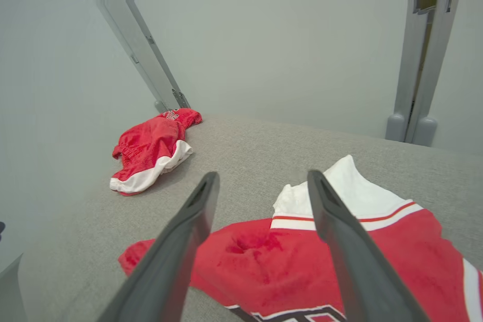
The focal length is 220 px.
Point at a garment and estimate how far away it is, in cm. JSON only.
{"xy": [153, 148], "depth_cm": 37.8}
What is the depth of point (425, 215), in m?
0.219
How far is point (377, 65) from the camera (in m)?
0.512
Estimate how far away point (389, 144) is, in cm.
33.6
